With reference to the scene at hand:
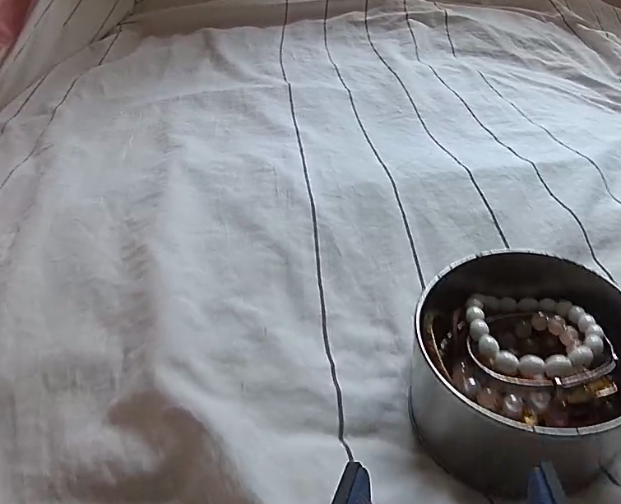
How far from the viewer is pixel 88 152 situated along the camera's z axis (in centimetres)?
36.8

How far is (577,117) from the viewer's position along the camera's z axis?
459mm

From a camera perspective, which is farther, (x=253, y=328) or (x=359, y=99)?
(x=359, y=99)

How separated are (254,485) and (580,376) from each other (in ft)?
0.396

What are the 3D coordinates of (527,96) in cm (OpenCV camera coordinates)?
(22.2, -17.7, 49.8)

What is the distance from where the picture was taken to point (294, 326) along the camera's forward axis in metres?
0.222

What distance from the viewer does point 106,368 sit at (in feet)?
0.618

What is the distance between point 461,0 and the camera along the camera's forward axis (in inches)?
29.34

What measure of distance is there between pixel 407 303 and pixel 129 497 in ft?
0.507

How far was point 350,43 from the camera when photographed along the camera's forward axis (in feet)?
1.937

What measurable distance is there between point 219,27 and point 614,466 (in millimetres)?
672

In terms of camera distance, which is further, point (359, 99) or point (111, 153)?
point (359, 99)

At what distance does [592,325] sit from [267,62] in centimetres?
46.5

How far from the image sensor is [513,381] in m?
0.164

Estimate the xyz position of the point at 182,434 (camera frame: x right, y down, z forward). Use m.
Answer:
(-0.045, 0.057, 0.157)

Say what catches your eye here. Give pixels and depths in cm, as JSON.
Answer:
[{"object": "tin", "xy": [532, 367], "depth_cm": 16.8}, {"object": "striped sheet", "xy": [159, 275], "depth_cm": 22.1}]

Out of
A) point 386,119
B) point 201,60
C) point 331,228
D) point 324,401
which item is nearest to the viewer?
point 324,401

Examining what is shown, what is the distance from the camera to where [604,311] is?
0.191 meters
